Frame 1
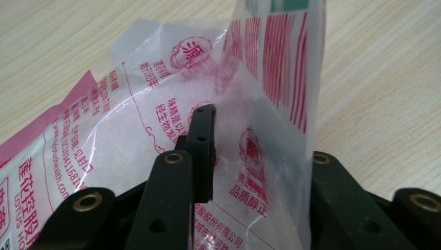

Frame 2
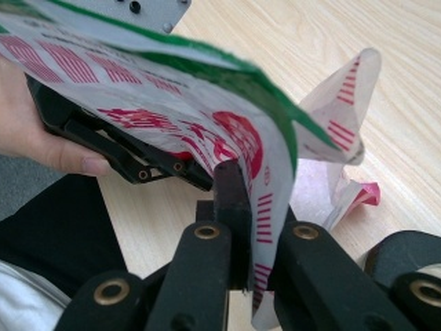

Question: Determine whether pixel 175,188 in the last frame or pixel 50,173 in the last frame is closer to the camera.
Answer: pixel 175,188 in the last frame

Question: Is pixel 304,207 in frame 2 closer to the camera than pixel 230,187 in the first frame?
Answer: No

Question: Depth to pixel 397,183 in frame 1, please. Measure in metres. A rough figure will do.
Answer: 0.10

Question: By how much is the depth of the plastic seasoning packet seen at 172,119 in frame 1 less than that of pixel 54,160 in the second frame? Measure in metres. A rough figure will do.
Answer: 0.06

